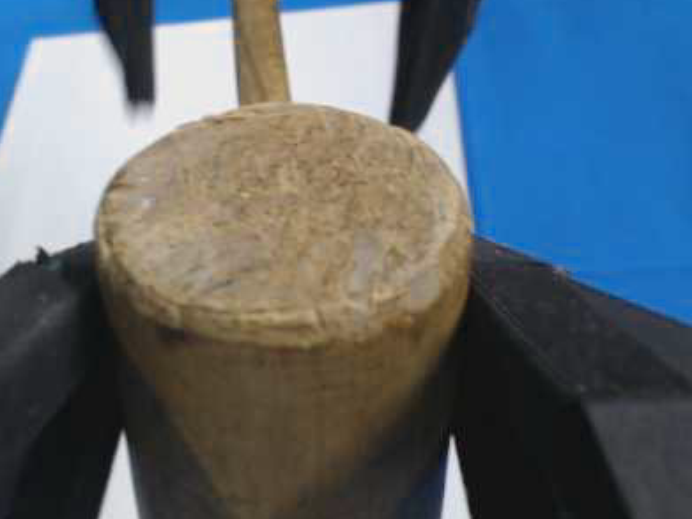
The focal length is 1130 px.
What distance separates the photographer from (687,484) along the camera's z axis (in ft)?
0.292

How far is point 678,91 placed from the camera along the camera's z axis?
1.655 feet

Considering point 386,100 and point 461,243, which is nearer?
point 461,243

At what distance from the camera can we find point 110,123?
1.749 ft

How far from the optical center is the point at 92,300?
0.128m

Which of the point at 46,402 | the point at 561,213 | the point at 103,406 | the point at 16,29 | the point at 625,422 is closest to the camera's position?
the point at 625,422

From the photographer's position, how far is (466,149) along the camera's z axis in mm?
493

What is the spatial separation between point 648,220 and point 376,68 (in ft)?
0.514

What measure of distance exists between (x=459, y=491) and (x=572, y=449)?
10.94 inches

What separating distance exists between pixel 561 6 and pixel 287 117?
1.470 ft

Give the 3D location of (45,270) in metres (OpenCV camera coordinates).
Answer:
(-0.036, 0.001, 0.134)

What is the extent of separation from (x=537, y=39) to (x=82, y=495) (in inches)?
17.67

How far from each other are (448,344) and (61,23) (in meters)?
0.528

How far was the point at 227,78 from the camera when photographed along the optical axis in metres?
0.547

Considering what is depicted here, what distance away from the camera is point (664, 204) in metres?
0.456

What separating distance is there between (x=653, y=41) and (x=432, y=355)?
0.447 m

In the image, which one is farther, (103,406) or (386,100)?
(386,100)

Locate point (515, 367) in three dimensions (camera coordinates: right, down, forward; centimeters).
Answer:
(1.7, 1.1, 11.4)

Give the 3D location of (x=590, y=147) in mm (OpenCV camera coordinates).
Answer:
(104, -48, 485)

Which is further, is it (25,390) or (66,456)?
(66,456)

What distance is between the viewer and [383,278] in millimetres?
114

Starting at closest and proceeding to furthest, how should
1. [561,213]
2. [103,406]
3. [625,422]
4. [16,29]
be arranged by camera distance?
[625,422], [103,406], [561,213], [16,29]

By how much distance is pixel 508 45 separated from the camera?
1.781 feet
